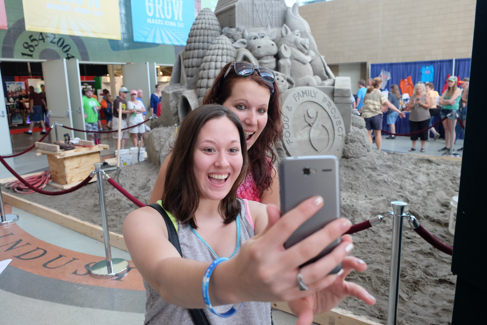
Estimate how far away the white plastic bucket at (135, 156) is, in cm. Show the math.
Endpoints: (134, 146), (134, 163)
Real span ≈ 31.8 cm
Span in pixels = 163 - 146 = 17 px
Focal length ≈ 340 px
Distance from the camera = focal length · real span / span in pixels = 340 · 31.8 / 17 = 636.0 cm
